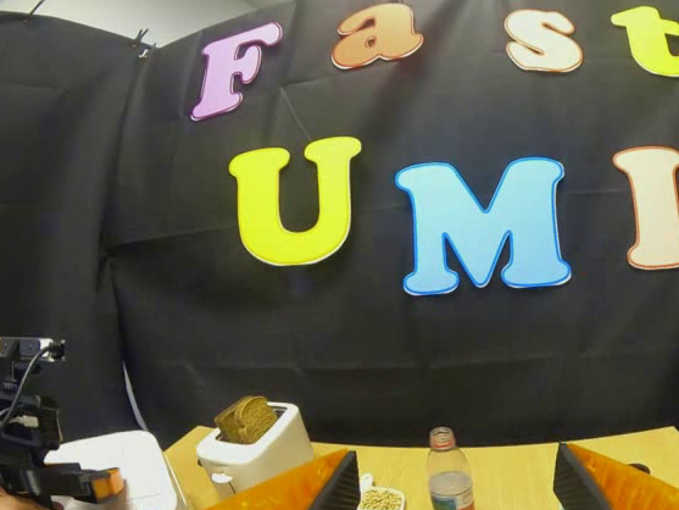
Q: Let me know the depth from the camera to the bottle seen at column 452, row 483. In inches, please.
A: 16.1 inches
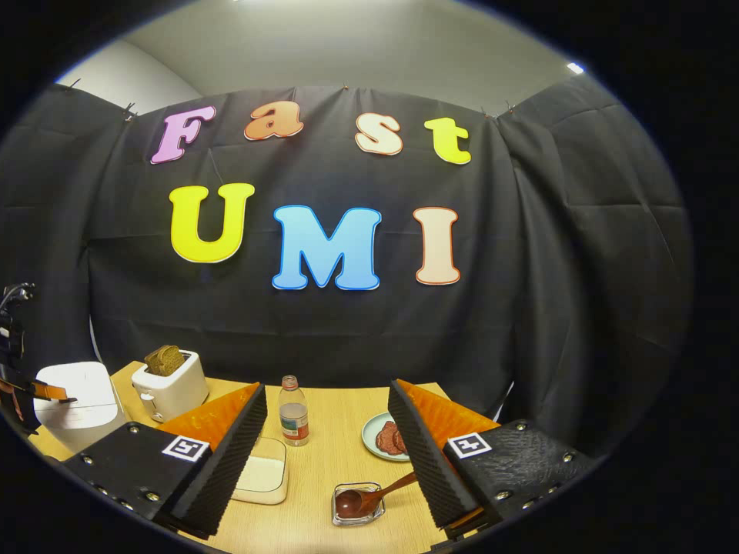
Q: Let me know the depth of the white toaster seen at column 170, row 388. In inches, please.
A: 14.1 inches
